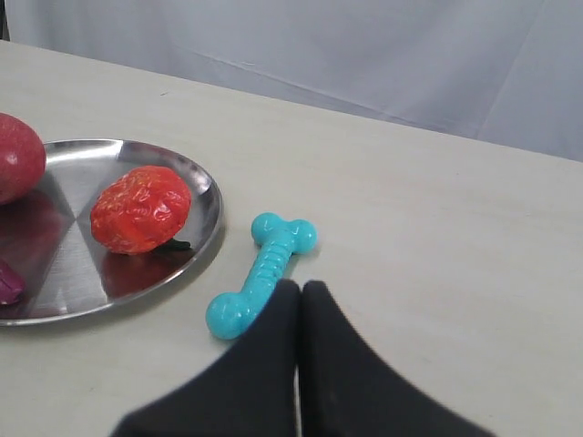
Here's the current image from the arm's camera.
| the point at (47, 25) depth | 44 inches |
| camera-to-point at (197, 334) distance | 13 inches |
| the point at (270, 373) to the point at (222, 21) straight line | 42 inches |
